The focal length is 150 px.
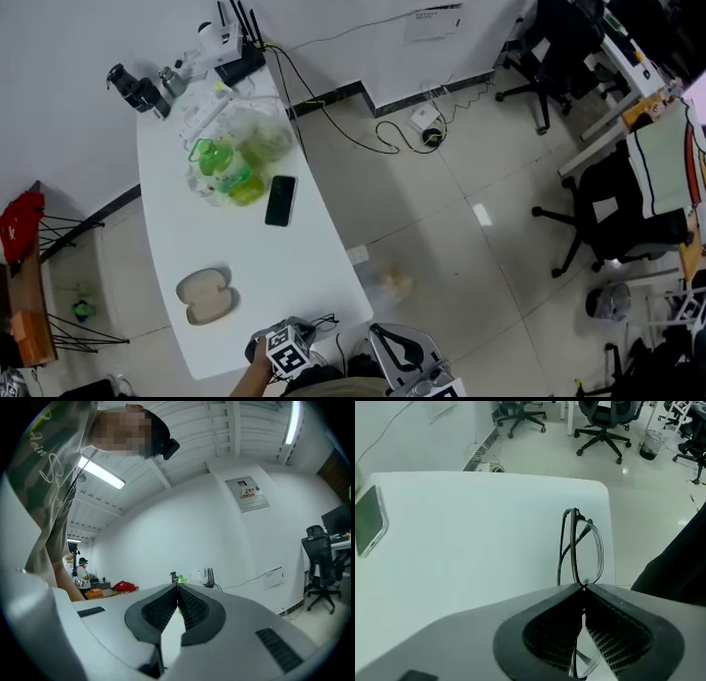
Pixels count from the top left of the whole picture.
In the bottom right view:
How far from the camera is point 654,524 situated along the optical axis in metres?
0.91

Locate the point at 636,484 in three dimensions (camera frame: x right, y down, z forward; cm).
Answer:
(90.4, -48.4, 106.5)

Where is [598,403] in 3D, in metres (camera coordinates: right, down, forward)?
(0.442, -1.043, 0.799)

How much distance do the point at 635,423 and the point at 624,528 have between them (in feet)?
6.17

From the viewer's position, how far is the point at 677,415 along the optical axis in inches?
45.70

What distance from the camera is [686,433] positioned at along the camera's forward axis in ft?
3.83

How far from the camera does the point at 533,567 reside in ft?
0.54

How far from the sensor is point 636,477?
109.4 cm

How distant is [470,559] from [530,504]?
0.09 meters

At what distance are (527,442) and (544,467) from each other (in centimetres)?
47.8

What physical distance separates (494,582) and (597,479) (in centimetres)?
128.3

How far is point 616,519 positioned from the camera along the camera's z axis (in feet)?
3.24

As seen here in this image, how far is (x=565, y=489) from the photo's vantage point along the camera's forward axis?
19.6cm

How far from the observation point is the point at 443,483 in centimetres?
23.7

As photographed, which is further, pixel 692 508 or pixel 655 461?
pixel 655 461

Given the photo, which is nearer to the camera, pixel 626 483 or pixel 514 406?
pixel 626 483
